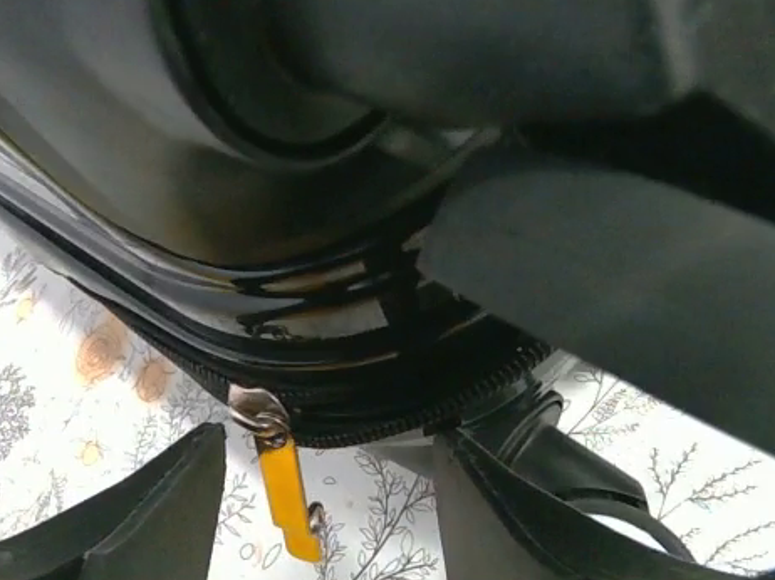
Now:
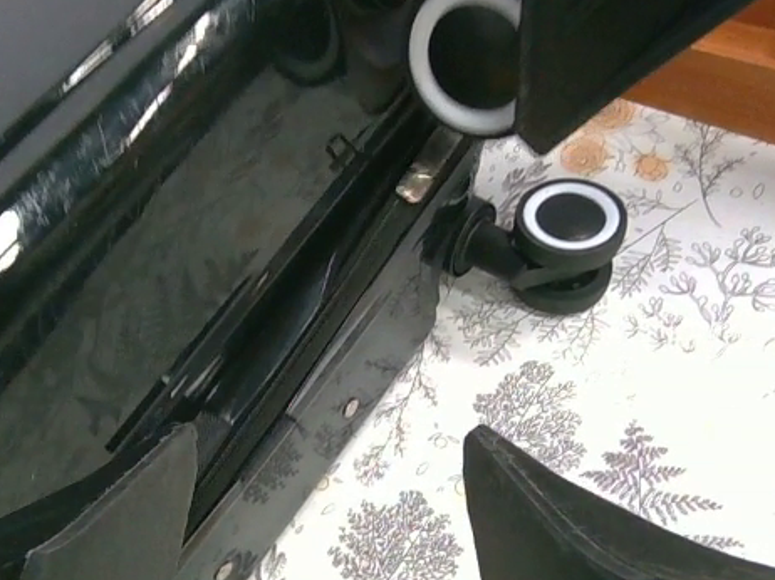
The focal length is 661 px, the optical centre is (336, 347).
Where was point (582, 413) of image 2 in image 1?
out of view
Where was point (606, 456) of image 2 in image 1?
out of view
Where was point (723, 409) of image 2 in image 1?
out of view
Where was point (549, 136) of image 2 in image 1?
moved
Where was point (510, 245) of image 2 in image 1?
out of view
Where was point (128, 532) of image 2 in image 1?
on the gripper
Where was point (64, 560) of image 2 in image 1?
on the gripper
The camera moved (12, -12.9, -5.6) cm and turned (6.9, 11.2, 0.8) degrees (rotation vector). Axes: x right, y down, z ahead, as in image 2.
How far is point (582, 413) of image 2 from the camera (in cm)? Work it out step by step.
Same point in image 1: out of view, so can't triangulate
Depth: about 33.2 cm
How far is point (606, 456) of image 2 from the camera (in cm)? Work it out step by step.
Same point in image 1: out of view, so can't triangulate
Depth: about 31.8 cm
